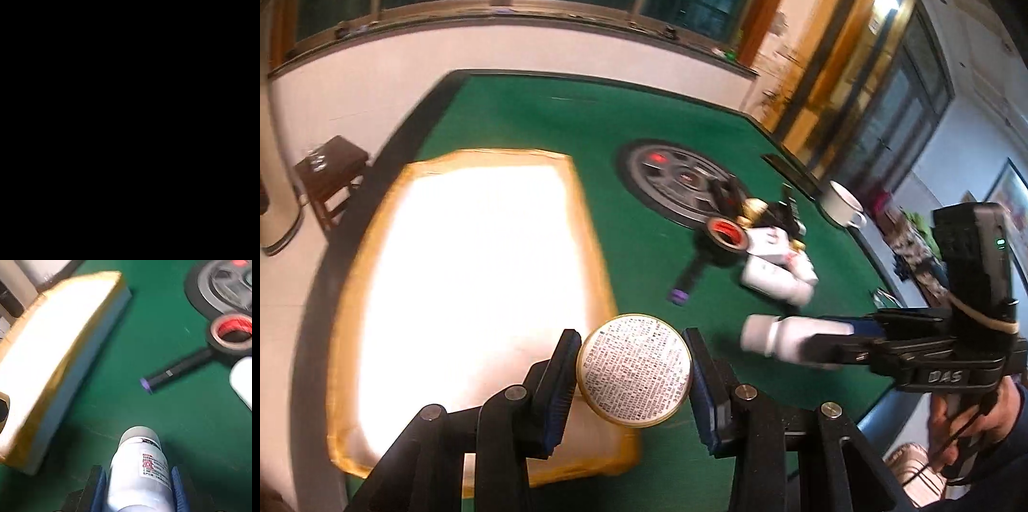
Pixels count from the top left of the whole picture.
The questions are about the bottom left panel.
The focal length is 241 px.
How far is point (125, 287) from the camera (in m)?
0.291
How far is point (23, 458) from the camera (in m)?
0.210
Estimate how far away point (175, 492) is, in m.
0.107
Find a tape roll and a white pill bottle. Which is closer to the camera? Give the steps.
Tape roll: at (237, 331), depth: about 19.3 cm
White pill bottle: at (140, 492), depth: about 9.4 cm
Depths: 9.4 < 19.3
Answer: white pill bottle
